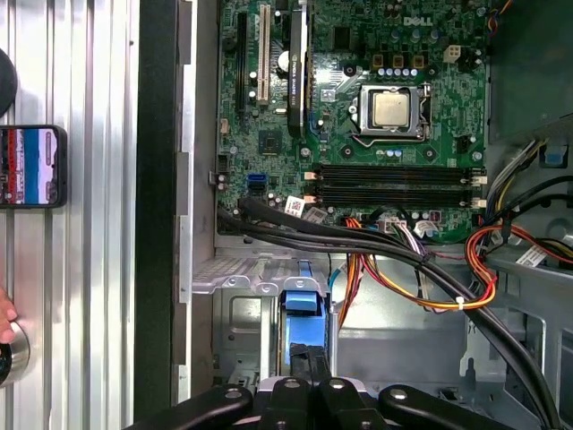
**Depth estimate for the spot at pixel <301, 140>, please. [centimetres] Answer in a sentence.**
The estimated depth of the spot at pixel <301, 140> from the camera is 32.5 cm.

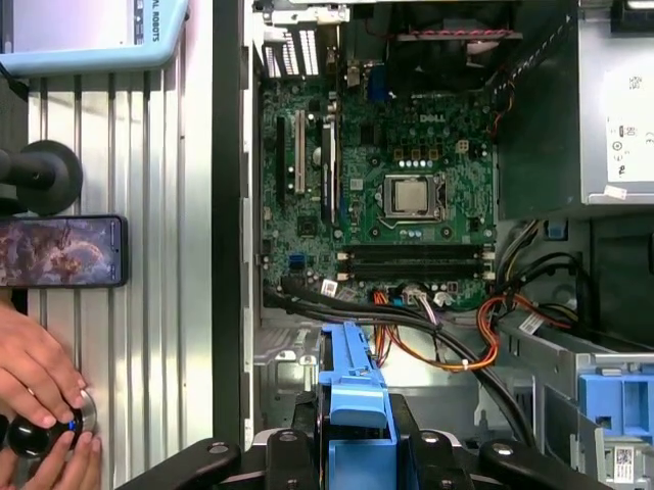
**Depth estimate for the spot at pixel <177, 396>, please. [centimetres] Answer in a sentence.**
The estimated depth of the spot at pixel <177, 396> from the camera is 44.8 cm.

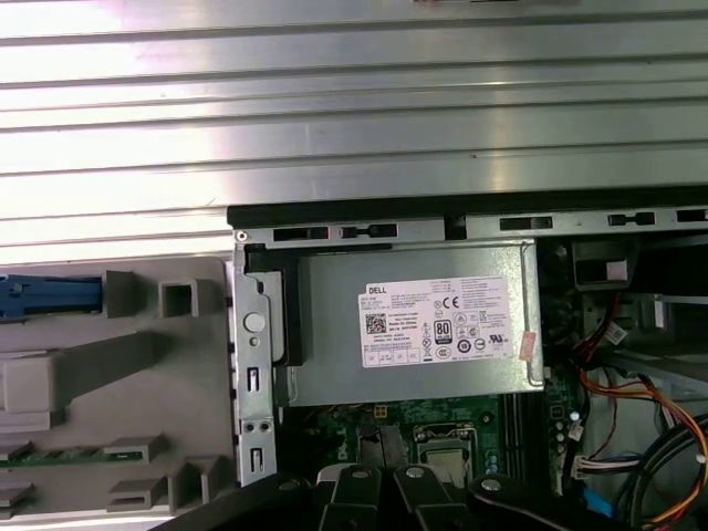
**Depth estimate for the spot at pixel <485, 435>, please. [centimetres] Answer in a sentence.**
The estimated depth of the spot at pixel <485, 435> from the camera is 36.0 cm.

